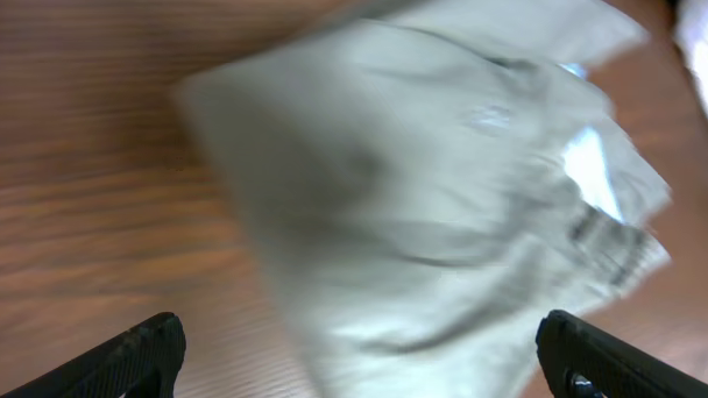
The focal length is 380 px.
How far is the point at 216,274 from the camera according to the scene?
21.2 centimetres

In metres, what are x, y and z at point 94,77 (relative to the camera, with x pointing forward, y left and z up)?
(0.209, 0.143, 0.067)

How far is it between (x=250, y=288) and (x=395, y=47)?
18.0 cm

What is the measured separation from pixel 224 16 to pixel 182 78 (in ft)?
0.163

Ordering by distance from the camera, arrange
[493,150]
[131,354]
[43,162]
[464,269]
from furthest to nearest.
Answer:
[493,150] > [464,269] > [43,162] > [131,354]

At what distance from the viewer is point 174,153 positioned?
216mm

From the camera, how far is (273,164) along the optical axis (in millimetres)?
232

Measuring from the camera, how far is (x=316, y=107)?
0.244 metres

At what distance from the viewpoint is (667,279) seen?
0.320 metres

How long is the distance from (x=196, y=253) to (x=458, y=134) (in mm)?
184

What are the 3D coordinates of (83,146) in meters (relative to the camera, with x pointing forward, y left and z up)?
(0.202, 0.144, 0.028)

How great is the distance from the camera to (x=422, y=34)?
0.261 metres

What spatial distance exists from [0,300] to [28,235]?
0.032 metres

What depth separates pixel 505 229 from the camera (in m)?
0.261

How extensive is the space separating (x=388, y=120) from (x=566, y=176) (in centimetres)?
14.8

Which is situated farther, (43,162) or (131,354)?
(43,162)

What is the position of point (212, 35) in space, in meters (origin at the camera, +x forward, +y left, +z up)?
(0.233, 0.087, 0.101)

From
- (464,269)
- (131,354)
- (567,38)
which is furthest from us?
(567,38)

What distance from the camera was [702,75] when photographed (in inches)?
14.09

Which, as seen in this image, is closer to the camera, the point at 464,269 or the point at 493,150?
the point at 464,269

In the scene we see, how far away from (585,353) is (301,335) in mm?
171

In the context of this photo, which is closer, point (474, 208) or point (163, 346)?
point (163, 346)

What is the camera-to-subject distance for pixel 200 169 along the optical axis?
219 millimetres
